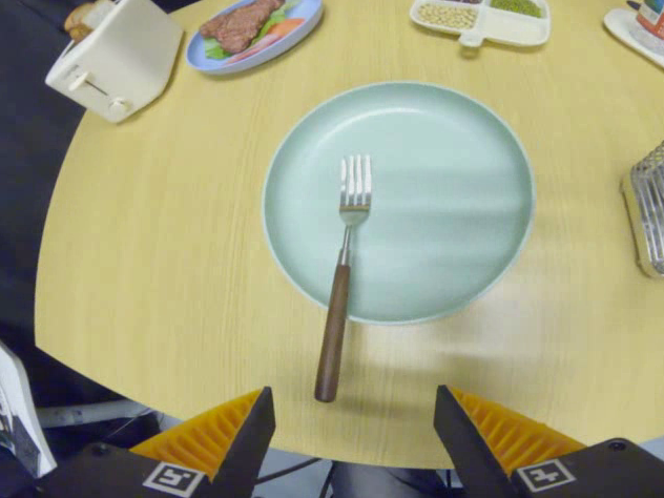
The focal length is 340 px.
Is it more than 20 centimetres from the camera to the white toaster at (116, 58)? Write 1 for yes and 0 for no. 1
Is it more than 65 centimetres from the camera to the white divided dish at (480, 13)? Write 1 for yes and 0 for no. 0
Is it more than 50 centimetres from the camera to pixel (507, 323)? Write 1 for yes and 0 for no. 0
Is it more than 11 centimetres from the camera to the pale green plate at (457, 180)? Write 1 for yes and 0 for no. 1
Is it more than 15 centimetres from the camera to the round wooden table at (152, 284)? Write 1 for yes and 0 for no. 1
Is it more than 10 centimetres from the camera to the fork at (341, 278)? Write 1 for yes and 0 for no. 1
